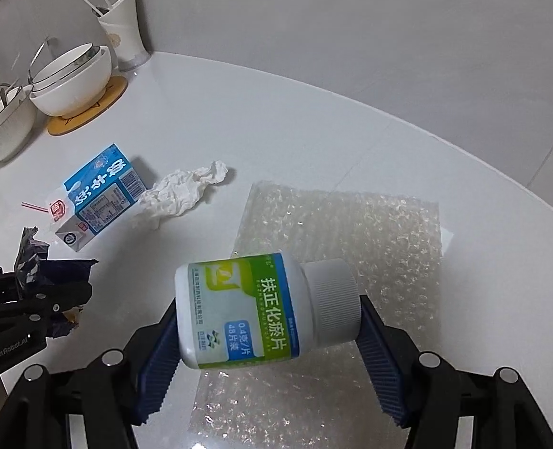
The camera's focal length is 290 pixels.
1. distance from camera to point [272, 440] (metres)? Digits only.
0.160
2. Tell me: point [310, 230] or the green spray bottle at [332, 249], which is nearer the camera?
No green spray bottle visible
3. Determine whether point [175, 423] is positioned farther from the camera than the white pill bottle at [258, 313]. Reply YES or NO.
YES
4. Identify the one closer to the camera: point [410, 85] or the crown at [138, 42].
Can't see any crown
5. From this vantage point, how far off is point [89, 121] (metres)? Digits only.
0.410
